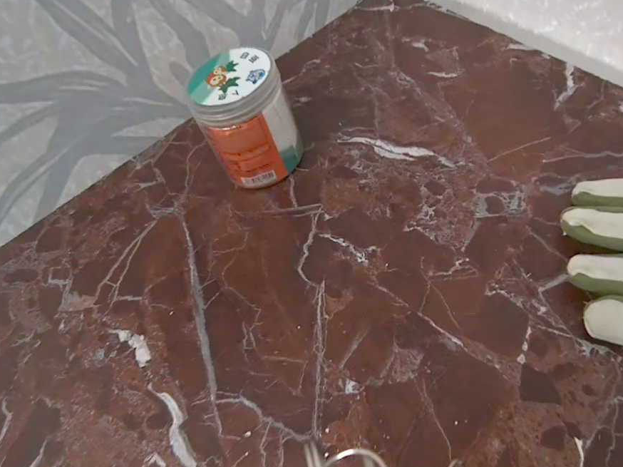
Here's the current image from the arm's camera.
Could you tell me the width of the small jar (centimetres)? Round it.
8
